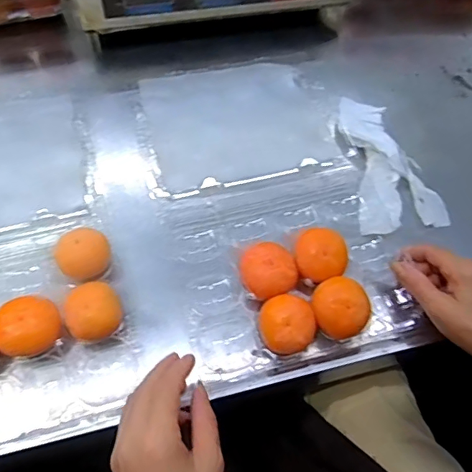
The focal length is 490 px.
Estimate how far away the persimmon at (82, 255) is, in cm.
44.8
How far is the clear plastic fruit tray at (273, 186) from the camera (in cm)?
49.5
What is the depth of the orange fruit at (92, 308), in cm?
42.7
